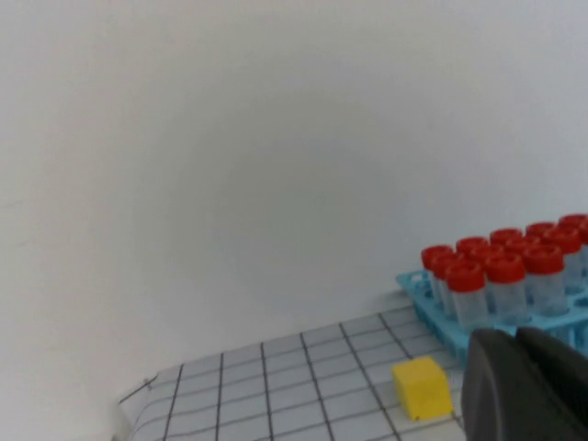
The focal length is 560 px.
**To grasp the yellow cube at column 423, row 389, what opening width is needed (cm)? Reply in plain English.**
From the image, the width of the yellow cube at column 423, row 389 is estimated at 4.7 centimetres.

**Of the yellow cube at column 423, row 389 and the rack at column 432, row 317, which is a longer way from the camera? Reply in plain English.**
In this photo, of the yellow cube at column 423, row 389 and the rack at column 432, row 317, the more distant one is the rack.

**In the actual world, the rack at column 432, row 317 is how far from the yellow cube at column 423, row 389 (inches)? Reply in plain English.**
The yellow cube at column 423, row 389 lies at a distance from the rack at column 432, row 317 of about 3.7 inches.

